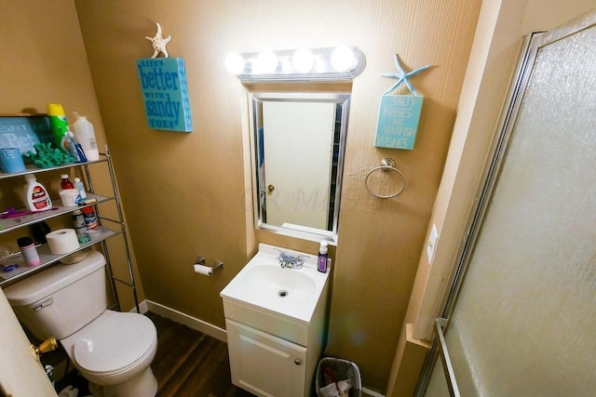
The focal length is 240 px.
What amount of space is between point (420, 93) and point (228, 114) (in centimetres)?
87

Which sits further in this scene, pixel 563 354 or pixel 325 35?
pixel 325 35

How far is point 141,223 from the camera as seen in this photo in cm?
178

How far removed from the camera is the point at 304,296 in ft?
4.24

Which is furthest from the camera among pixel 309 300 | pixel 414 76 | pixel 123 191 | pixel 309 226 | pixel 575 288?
pixel 123 191

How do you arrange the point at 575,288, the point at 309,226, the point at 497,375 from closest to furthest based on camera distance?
the point at 575,288 → the point at 497,375 → the point at 309,226

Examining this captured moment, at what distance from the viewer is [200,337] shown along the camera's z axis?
1.89 m

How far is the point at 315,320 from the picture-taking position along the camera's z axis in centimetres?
121

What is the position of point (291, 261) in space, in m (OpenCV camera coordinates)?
(-0.04, 0.37, 1.41)

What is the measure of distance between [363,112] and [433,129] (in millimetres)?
279

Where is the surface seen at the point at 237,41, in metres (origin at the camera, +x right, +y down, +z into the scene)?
(-0.27, -0.71, 1.09)

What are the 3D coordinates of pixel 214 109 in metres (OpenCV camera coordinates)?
(-0.43, -0.46, 1.24)

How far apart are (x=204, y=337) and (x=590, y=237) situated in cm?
219

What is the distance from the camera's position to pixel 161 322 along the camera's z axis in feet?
6.59

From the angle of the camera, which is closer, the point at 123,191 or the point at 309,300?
the point at 309,300

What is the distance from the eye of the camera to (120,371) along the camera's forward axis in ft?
3.94

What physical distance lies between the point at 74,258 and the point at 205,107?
3.80 feet

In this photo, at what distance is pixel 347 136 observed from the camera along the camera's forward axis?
3.61 feet

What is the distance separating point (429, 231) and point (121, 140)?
184 centimetres

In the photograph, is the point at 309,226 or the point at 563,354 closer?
the point at 563,354

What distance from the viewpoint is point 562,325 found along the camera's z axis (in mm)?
413

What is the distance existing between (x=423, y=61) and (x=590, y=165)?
2.16ft

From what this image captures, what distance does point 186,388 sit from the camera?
1551 millimetres
